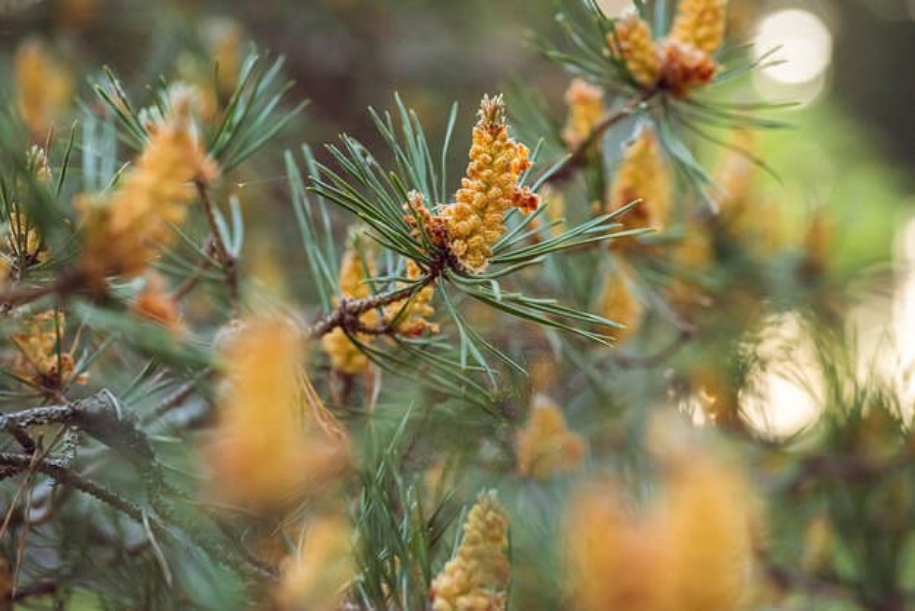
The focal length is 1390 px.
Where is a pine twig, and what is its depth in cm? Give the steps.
Pixel: (221, 246)
Edges: (199, 180), (237, 313)
Span in pixels = sqrt((237 - 199)**2 + (313 - 180)**2) = 138 px
True span ~ 3.3 cm
Distance = focal length * true span / span in pixels = 1390 * 3.3 / 138 = 33.2 cm
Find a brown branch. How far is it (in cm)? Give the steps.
Pixel: (373, 303)
Edges: (309, 338), (452, 263)
Span in pixels = sqrt((452 - 309)**2 + (338 - 263)**2) = 161 px
True span ~ 3.5 cm
Distance = focal length * true span / span in pixels = 1390 * 3.5 / 161 = 30.2 cm
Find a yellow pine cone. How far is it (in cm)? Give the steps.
Pixel: (146, 198)
Edges: (94, 282), (193, 98)
Span in pixels = sqrt((193 - 94)**2 + (282 - 98)**2) = 209 px
True span ~ 3.6 cm
Distance = focal length * true span / span in pixels = 1390 * 3.6 / 209 = 23.9 cm
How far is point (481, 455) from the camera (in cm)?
31.2
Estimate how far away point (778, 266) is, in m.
0.488
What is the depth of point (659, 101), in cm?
35.5
